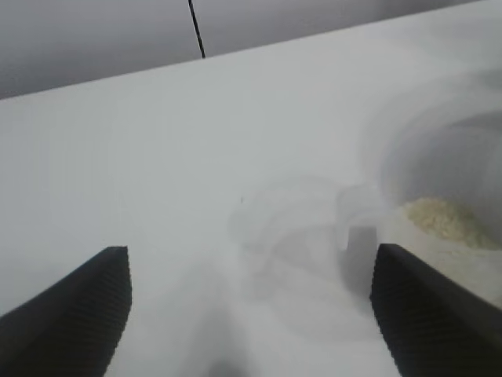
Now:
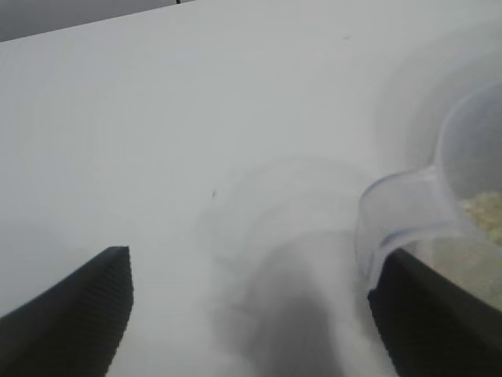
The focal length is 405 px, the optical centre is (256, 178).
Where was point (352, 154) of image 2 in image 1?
[345, 156]
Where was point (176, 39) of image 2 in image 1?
[204, 68]
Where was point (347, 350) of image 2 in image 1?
[340, 289]
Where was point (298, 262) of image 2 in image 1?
[305, 233]
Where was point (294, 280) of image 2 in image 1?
[302, 245]
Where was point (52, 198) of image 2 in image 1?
[117, 192]
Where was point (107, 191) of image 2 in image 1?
[159, 186]
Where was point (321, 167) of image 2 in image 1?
[322, 166]
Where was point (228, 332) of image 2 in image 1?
[256, 280]
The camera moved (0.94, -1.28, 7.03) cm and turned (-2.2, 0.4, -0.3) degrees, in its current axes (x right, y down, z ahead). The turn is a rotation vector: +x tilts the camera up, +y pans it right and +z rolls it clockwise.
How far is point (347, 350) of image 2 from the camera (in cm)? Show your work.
Same point in image 1: (340, 289)
Lens distortion: small
With the camera's turn undone = (340, 289) rotated by (2.2, -0.4, 0.3) degrees = (336, 273)
Shift in y = 273 - 350 = -77 px
Pixels from centre = 273 - 178 = 95 px
Depth = (focal length · move down - pixels from centre · move ahead) / shift = (405 · (-1.28) - 95 · 7.03) / (-77) = (-518.4 - 667.85) / (-77) = -1186.25 / (-77) = 15.4 cm
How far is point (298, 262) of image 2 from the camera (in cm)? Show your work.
Same point in image 1: (305, 233)
Lens distortion: small
With the camera's turn undone = (305, 233) rotated by (2.2, -0.4, 0.3) degrees = (302, 217)
Shift in y = 217 - 262 = -45 px
Pixels from centre = 217 - 178 = 39 px
Depth = (focal length · move down - pixels from centre · move ahead) / shift = (405 · (-1.28) - 39 · 7.03) / (-45) = (-518.4 - 274.17) / (-45) = -792.57 / (-45) = 17.6 cm
